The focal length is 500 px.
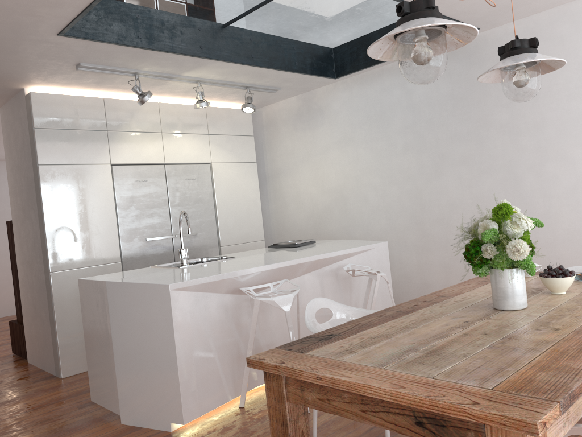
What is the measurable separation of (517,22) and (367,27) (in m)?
1.28

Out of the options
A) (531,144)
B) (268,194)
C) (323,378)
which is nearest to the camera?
(323,378)

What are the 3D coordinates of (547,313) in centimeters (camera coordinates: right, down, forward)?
(97, 36, 191)

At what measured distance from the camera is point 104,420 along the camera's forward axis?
3.25 m

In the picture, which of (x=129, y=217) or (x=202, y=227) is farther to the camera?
(x=202, y=227)

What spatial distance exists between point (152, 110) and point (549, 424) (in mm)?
4645

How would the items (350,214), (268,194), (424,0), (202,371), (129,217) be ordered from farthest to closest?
(268,194) → (350,214) → (129,217) → (202,371) → (424,0)

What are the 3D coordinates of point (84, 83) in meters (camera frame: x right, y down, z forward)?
(-1.79, -1.17, 4.39)

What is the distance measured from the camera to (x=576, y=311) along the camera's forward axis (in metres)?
1.89

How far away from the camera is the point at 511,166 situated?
13.2 ft

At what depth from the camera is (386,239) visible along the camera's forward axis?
497 centimetres

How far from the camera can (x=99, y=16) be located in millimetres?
3429

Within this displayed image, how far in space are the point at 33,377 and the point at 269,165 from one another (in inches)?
131

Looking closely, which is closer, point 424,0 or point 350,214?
point 424,0

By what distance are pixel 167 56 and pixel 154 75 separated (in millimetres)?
469

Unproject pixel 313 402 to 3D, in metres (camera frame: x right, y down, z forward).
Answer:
(0.07, 0.58, 1.58)

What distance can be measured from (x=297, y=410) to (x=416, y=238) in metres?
3.26

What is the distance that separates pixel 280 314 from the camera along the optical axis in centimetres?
359

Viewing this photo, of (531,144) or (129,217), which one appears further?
(129,217)

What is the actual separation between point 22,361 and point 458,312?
4.62 m

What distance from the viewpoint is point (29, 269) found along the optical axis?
4666mm

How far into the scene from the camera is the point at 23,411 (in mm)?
3583

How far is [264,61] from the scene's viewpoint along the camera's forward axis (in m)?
4.44
